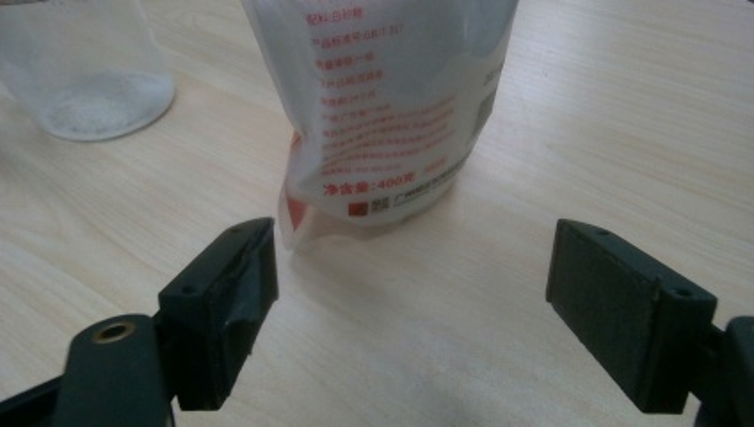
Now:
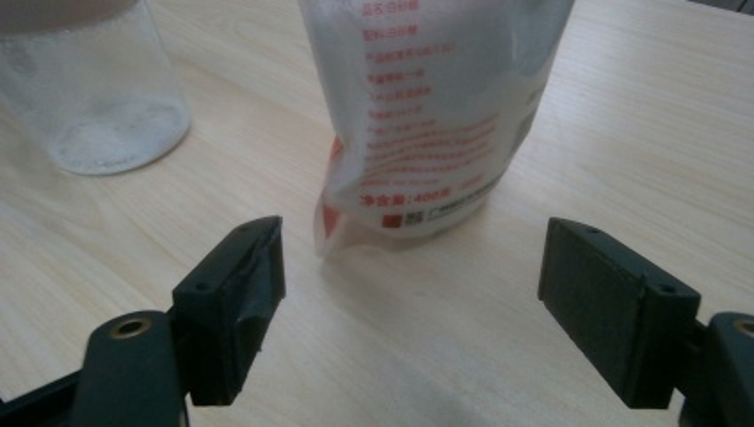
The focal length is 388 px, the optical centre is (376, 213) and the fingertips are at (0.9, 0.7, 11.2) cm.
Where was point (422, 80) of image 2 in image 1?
[372, 64]
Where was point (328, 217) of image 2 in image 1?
[293, 209]
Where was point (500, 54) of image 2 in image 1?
[451, 35]
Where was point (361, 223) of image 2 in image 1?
[328, 213]
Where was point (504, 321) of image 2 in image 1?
[474, 301]
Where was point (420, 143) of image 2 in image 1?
[378, 128]
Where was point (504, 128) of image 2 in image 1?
[463, 110]
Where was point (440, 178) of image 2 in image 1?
[402, 163]
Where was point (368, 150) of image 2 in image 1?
[326, 138]
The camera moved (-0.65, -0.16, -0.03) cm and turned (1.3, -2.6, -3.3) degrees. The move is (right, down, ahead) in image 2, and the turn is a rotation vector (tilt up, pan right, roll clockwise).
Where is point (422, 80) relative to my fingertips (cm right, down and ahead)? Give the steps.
Same point in image 1: (372, 64)
Lens distortion: small
Corrected for the turn = (372, 64) rotated by (-1.3, 2.6, 3.3) degrees = (398, 74)
Disparity in x = 398 - 422 = -24 px
Pixels from centre = 398 - 376 = 22 px
Depth = (focal length * move right - pixels from centre * move ahead) / disparity = (388 * (-0.65) - 22 * (-0.03)) / (-24) = (-252.2 - (-0.66)) / (-24) = -251.54 / (-24) = 10.5 cm
Right of the camera = (x - centre x) * depth / focal length = (422 - 376) * 10.5 / 388 = 1.2 cm
Down from the camera = (y - centre y) * depth / focal length = (80 - 213) * 10.5 / 388 = -3.6 cm
From the fingertips = (right, down, depth) - fingertips = (1.2, -3.6, 10.5) - (0.9, 0.7, 11.2) = (0.3, -4.3, -0.7) cm
Between the fingers? no
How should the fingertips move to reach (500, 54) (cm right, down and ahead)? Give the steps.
Same point in image 1: (451, 35)
Lens distortion: small
Corrected for the turn = (451, 35) rotated by (-1.3, 2.6, 3.3) degrees = (479, 49)
Disparity in x = 479 - 500 = -21 px
Pixels from centre = 479 - 376 = 103 px
Depth = (focal length * move right - pixels from centre * move ahead) / disparity = (388 * (-0.65) - 103 * (-0.03)) / (-21) = (-252.2 - (-3.09)) / (-21) = -249.11 / (-21) = 11.9 cm
Right of the camera = (x - centre x) * depth / focal length = (500 - 376) * 11.9 / 388 = 3.8 cm
Down from the camera = (y - centre y) * depth / focal length = (54 - 213) * 11.9 / 388 = -4.9 cm
From the fingertips = (right, down, depth) - fingertips = (3.8, -4.9, 11.9) - (0.9, 0.7, 11.2) = (2.9, -5.6, 0.7) cm
Between the fingers? no
